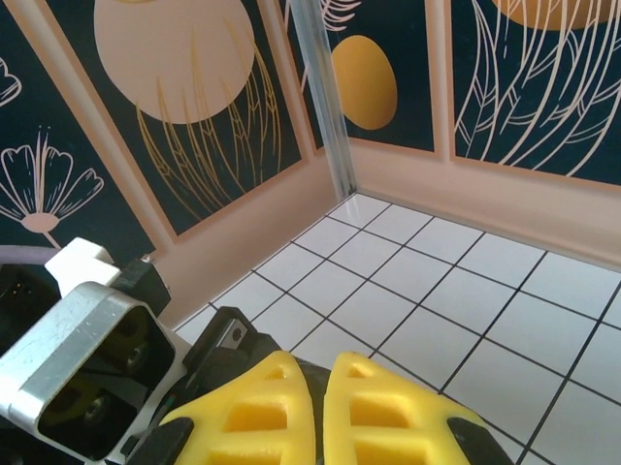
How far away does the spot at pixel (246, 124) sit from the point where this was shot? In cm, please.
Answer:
71.3 cm
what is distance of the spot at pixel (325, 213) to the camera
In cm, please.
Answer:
84.2 cm
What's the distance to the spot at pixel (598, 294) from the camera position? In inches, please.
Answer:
20.0 in
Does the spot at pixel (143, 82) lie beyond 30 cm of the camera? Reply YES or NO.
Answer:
YES
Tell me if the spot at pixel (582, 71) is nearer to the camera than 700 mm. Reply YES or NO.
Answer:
YES
